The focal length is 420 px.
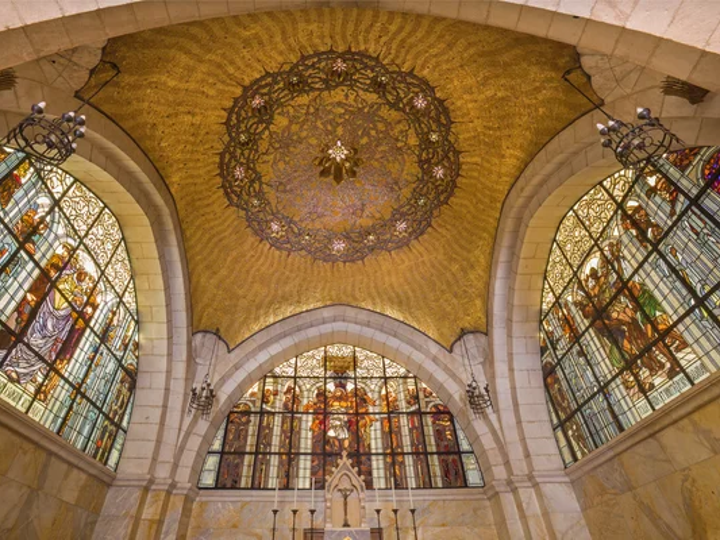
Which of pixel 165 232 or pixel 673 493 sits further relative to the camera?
pixel 165 232

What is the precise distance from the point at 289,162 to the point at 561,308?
588 centimetres

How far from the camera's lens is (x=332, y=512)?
7910 millimetres

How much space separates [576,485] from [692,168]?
5.57 m

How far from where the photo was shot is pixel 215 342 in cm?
937

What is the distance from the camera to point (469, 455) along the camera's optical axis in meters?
10.3

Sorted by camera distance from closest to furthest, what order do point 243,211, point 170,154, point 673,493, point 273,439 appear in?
1. point 673,493
2. point 170,154
3. point 243,211
4. point 273,439

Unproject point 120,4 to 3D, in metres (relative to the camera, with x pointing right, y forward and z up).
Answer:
(-1.86, 3.20, 2.06)

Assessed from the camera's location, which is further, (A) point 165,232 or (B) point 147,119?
(A) point 165,232

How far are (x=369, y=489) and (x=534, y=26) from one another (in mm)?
9363

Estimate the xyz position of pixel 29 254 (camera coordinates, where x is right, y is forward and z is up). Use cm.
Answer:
(-458, 567, 21)

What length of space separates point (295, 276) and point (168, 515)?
523cm

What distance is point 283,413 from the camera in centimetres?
1078

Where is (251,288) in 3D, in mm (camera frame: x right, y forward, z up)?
(-2442, 9372, -411)

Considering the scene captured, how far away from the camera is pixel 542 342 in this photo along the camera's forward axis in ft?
28.9

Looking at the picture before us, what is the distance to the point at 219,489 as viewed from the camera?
9219 millimetres

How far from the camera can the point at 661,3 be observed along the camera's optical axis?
3106mm

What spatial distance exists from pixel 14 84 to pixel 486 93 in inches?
238

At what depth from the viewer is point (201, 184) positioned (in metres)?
7.55

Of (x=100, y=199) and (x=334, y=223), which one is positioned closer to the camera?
(x=100, y=199)

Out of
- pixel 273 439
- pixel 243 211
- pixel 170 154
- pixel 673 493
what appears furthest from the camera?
pixel 273 439

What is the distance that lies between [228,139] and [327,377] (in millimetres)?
6961

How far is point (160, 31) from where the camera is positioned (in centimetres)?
534
